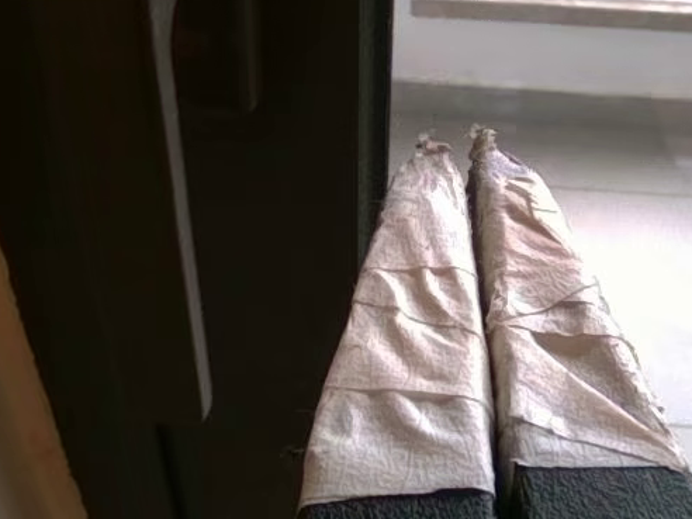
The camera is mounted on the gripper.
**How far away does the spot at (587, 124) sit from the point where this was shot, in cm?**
roughly 228.3 cm

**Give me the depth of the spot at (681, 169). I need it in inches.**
roughly 85.1 in

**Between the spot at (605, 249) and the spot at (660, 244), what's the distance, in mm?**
roughly 126 mm

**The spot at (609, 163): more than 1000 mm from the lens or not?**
yes

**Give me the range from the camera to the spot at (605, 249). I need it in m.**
roughly 1.993 m

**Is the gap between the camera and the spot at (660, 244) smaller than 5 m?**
yes

